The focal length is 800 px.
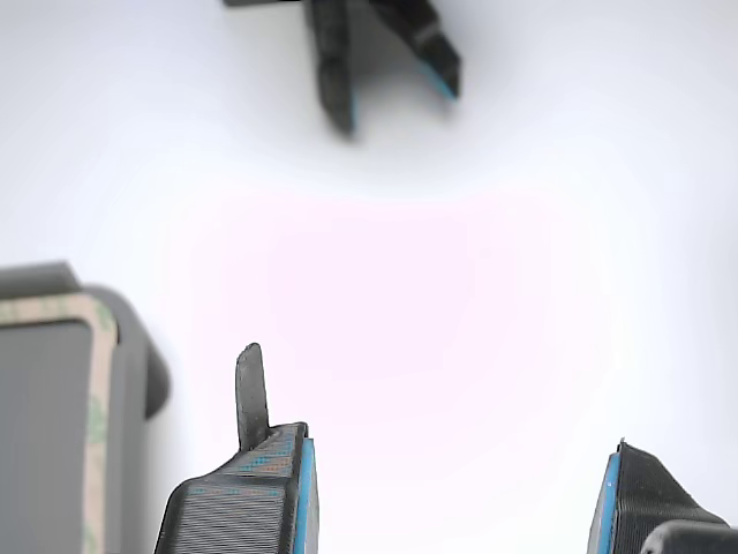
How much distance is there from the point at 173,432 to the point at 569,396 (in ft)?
0.592

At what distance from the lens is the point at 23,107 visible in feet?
1.493

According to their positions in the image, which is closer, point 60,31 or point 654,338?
point 654,338

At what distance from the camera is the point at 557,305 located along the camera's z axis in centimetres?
37.5

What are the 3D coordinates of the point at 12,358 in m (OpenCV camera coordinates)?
(-0.163, 0.028, 0.313)

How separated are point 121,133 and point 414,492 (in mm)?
268

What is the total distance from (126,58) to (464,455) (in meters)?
0.329

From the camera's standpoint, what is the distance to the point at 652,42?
0.469 meters

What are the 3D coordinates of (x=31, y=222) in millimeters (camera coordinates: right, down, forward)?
(-199, -42, 408)

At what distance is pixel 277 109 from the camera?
0.441 m

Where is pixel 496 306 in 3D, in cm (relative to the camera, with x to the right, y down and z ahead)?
(5.4, 0.5, 37.6)

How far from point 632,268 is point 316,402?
0.558 ft

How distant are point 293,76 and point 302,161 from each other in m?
0.066

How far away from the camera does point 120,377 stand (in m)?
0.294

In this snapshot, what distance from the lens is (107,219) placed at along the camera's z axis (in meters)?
0.407

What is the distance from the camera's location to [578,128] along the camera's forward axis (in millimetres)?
430

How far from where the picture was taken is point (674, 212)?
15.79 inches

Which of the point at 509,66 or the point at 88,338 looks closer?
the point at 88,338

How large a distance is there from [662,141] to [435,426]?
0.712 ft

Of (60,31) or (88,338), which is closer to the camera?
(88,338)

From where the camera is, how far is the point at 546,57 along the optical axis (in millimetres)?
460
